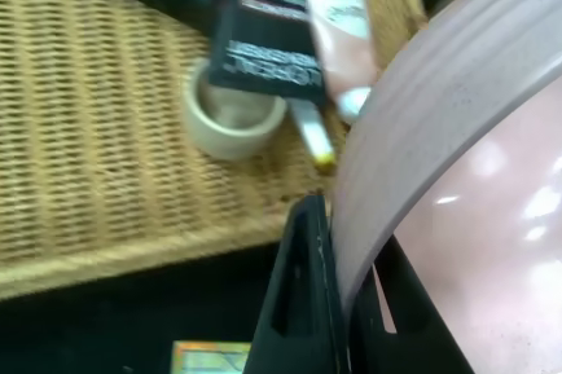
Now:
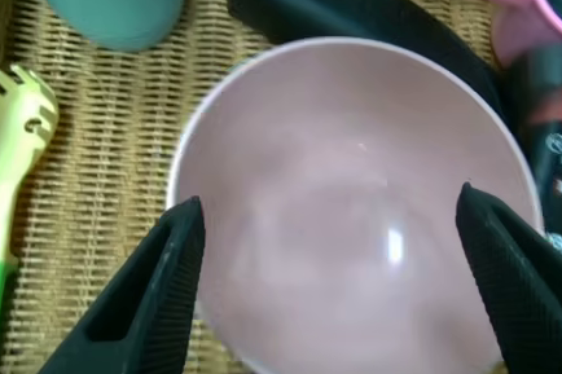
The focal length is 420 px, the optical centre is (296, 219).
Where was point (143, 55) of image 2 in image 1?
out of view
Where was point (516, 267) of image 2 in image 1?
on the gripper
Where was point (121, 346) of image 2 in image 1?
on the gripper
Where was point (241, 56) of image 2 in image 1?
out of view
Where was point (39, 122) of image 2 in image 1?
out of view
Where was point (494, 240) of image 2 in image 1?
on the gripper
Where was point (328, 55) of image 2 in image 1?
out of view
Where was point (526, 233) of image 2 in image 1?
on the gripper
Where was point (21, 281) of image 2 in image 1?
out of view
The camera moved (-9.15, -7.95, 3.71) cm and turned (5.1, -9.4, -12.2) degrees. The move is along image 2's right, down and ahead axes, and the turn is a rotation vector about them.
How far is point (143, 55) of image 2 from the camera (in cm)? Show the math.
Same point in image 1: out of view, so can't triangulate
Depth by eye ≈ 24.5 cm
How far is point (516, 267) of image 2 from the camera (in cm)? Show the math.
Same point in image 1: it moves with the camera, so can't triangulate
Depth by eye ≈ 8.9 cm
